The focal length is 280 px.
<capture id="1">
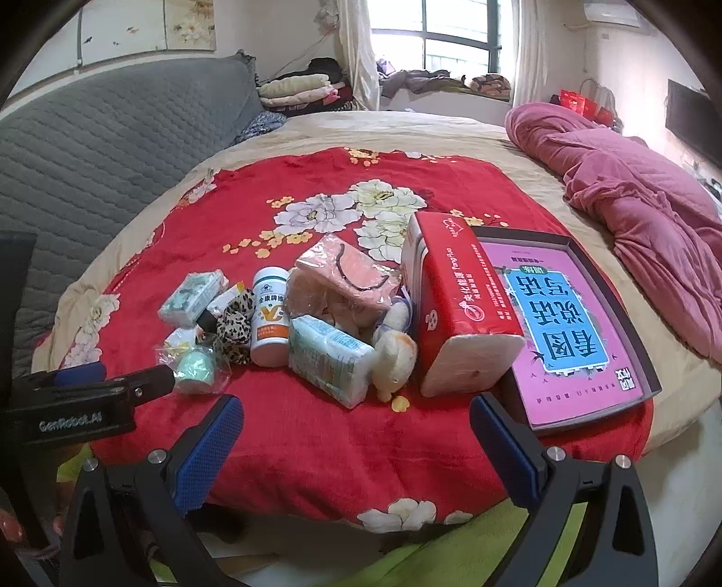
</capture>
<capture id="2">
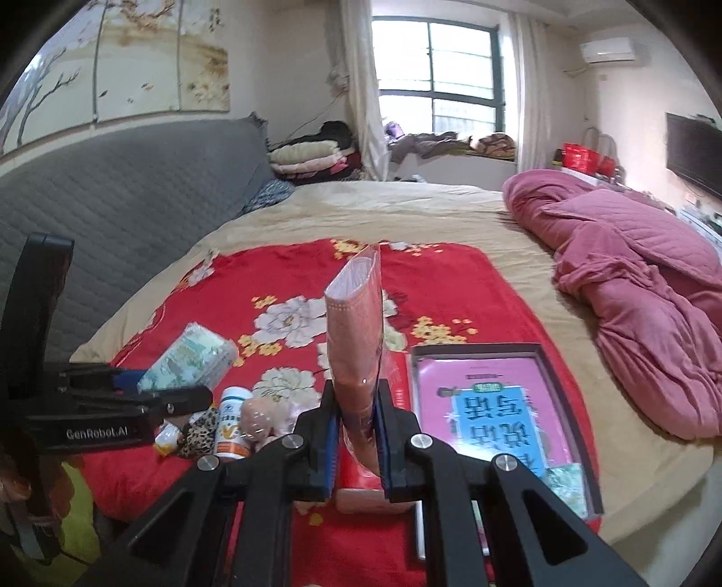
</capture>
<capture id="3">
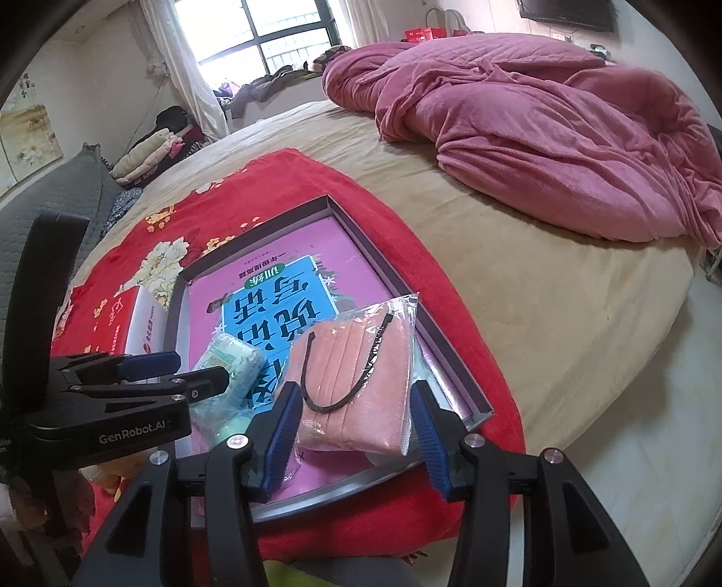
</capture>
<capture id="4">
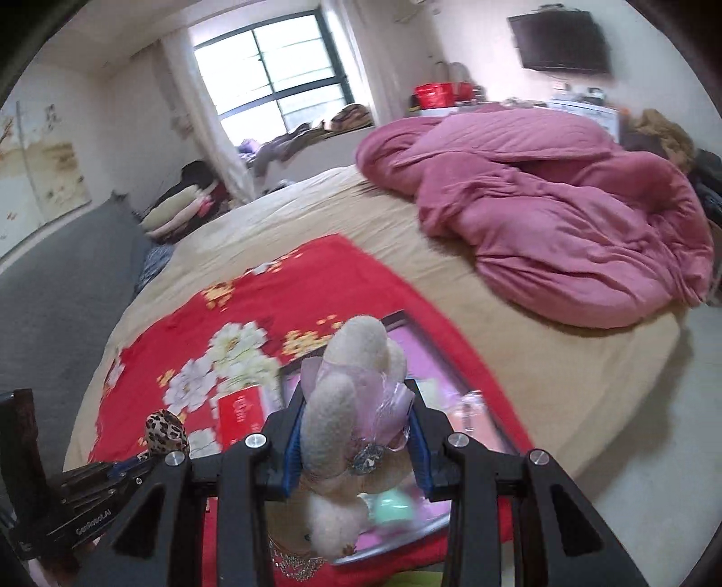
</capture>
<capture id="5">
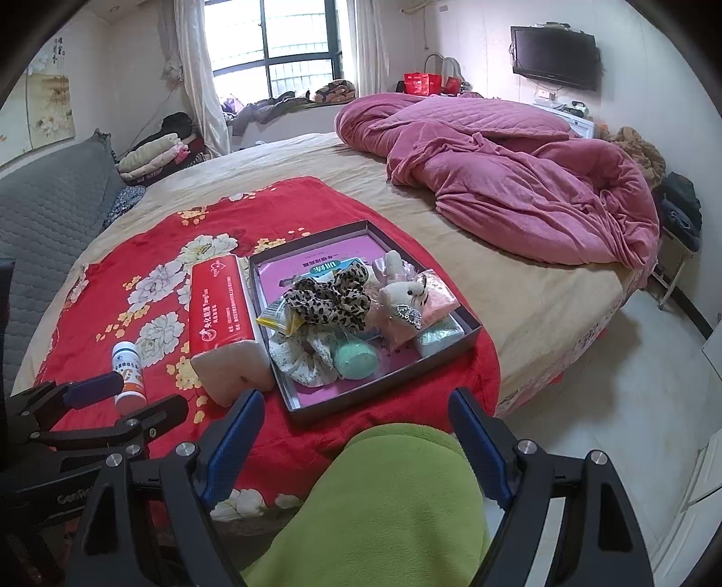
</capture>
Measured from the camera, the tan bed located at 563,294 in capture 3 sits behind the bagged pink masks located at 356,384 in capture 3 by 5.9 centimeters.
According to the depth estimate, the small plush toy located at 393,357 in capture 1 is 20.6 centimeters from the camera.
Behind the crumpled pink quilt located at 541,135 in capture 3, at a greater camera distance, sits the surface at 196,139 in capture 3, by 139.5 centimeters.
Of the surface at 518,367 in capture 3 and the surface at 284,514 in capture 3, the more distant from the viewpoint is the surface at 518,367 in capture 3.
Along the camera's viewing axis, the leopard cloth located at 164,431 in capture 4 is 15.7 centimeters out.
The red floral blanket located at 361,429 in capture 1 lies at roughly 21.2 centimeters from the camera.
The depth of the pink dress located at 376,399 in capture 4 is 10.2 centimeters.
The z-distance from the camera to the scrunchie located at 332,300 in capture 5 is 28.2 centimeters.
